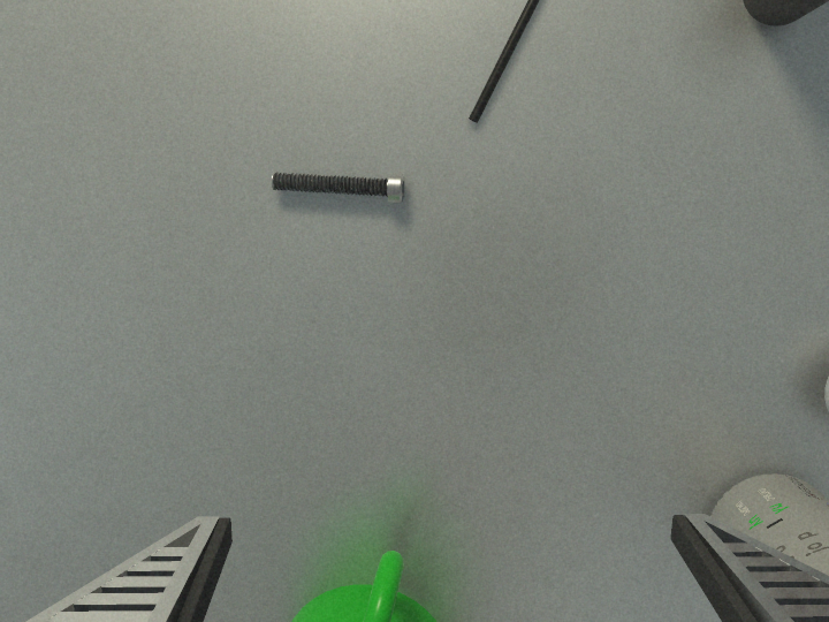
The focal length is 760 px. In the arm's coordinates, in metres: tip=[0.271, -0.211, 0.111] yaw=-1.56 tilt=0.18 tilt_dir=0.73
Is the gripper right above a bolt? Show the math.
Bolt: pixel (342, 184)
Where the gripper would land: (473, 330)
Gap right in the image ~ -0.055 m
Gap up in the image ~ 0.063 m
Image right, in the arm's axes = (cos(yaw), sin(yaw)) = (cos(-1.56), sin(-1.56)) = (0.011, -1.000)
Image up, in the arm's axes = (-sin(yaw), cos(yaw)) = (1.000, 0.011)
Move = gap right * image right + gap up * image up = -0.055 * (0.011, -1.000) + 0.063 * (1.000, 0.011) = (0.062, 0.056) m
Goal = tip + move = (0.271, -0.211) + (0.062, 0.056) = (0.333, -0.155) m
Length of the move = sqrt(0.062**2 + 0.056**2) = 0.084 m
Lined up (within 0.02 m)? 0.084 >= 0.02, so no
